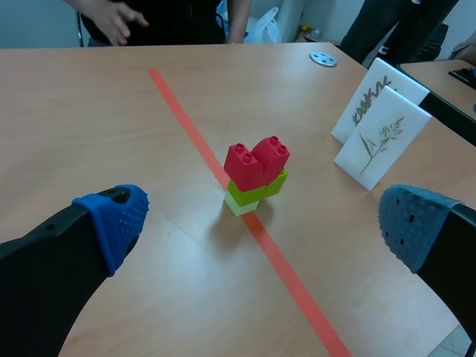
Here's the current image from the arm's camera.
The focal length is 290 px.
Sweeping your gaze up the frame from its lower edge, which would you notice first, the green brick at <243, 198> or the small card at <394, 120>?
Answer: the green brick
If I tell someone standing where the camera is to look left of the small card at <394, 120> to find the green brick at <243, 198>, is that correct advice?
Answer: yes
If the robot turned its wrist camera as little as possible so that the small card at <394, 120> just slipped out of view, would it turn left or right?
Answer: left
